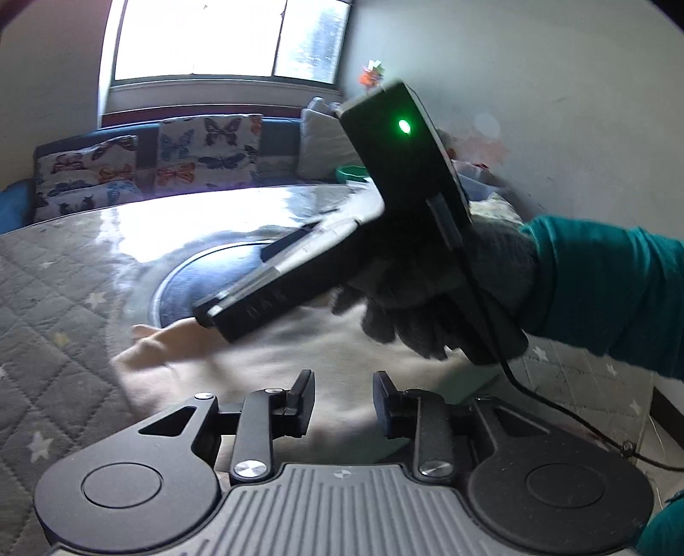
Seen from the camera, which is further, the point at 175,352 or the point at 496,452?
the point at 175,352

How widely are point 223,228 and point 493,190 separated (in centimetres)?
152.4

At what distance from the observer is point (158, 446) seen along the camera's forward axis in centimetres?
6.3

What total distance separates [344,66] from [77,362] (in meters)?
3.188

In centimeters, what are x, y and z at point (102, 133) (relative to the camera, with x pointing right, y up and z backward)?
(-129.3, 89.6, -115.3)

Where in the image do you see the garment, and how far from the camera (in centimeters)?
[342, 364], 21.2 centimeters

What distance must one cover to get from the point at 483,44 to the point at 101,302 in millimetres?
2277

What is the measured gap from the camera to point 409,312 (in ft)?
0.583

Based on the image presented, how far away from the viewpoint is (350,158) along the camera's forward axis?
1.923 m

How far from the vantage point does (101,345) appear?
0.201 meters

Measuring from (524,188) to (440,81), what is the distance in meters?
0.958

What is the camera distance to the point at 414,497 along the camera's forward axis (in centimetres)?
5.1

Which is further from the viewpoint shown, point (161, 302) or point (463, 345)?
point (161, 302)

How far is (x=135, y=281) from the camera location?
0.902 feet

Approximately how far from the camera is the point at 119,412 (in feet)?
0.530

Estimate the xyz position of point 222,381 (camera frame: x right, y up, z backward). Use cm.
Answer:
(-7.3, -4.8, -17.7)

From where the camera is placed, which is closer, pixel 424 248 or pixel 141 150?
pixel 424 248

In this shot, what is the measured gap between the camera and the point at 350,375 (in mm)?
203
